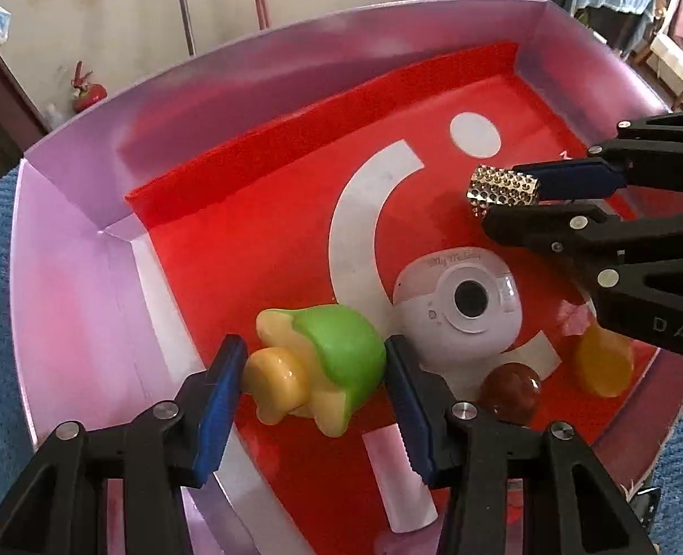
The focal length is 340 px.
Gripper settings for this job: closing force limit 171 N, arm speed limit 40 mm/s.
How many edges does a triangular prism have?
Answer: A triangular prism has nine edges.
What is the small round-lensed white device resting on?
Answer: It is resting on the red and white bottom of the purple-sided box.
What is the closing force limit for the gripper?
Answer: The closing force limit is 171 N.
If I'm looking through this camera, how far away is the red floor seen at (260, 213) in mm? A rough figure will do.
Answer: Roughly 152 mm from the viewpoint.
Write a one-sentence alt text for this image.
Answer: A black gripper holds a small green and yellow turtle-like toy over an open box with purple sides and a red bottom, while another gripper reaches in from the right.
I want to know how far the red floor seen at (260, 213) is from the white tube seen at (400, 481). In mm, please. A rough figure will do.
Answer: Best guess: 125 mm.
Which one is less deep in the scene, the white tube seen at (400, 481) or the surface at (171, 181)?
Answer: The white tube seen at (400, 481) is nearer the lens.
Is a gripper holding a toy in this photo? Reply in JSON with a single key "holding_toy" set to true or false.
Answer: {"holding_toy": true}
